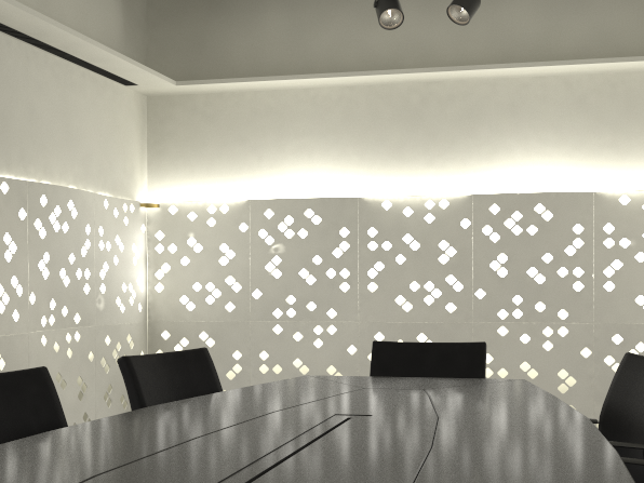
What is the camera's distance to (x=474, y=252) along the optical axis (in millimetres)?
4856

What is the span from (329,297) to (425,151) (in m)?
0.92

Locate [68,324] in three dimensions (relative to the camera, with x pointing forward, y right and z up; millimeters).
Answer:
(4506, -1185, -391)

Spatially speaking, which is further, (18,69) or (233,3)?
(233,3)

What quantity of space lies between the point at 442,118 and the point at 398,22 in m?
1.64

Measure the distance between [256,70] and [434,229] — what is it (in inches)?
53.2

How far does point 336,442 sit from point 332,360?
3.15m

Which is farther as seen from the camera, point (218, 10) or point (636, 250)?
point (218, 10)

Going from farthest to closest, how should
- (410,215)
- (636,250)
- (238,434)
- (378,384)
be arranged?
1. (410,215)
2. (636,250)
3. (378,384)
4. (238,434)

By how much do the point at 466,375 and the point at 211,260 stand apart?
220 centimetres

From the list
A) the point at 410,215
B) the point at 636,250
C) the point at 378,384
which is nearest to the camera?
the point at 378,384

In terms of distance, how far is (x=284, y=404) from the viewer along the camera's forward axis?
2466 millimetres

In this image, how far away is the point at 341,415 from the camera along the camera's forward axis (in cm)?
227

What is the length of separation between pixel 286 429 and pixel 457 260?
2.94m

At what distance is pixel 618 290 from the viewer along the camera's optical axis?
4667 millimetres

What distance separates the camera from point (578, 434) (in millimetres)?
1947

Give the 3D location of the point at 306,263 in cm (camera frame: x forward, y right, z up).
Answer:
(508, -8, -12)

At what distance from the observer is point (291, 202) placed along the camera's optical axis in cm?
509

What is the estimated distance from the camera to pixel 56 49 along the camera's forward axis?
4.39m

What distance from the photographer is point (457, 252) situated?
4877mm

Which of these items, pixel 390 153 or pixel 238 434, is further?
pixel 390 153

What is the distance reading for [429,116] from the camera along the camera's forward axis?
16.7 feet

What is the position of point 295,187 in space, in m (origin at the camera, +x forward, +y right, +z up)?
(5.26, -0.14, 0.29)
